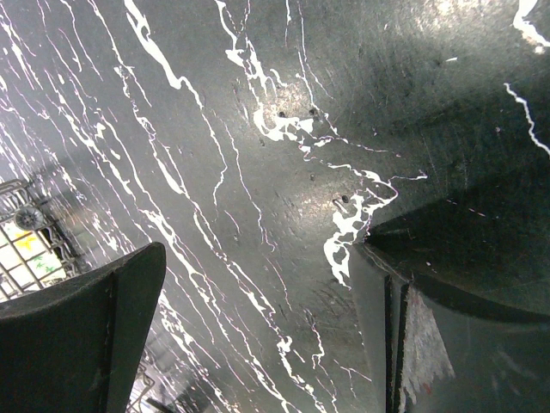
From the viewpoint of this photo, pixel (104, 69) is 207 millimeters away.
Weighing pixel (381, 88) against pixel (208, 314) for camera distance, the nearer is pixel (381, 88).
Comparing pixel (129, 224) with pixel (203, 109), the object at greater depth is pixel (129, 224).
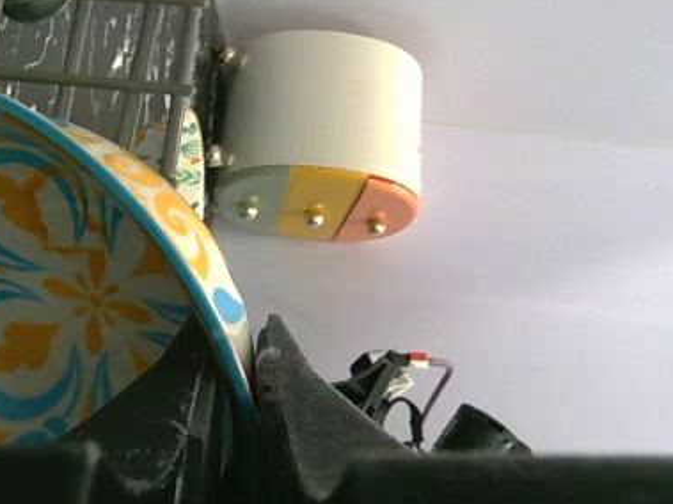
From the viewpoint of this photo, pixel (253, 300) is 909 millimeters away.
Weighing pixel (162, 201) against pixel (32, 313) for camera distance, the nearer is pixel (162, 201).
Comparing pixel (544, 165) with pixel (558, 41), the object at greater depth is pixel (544, 165).
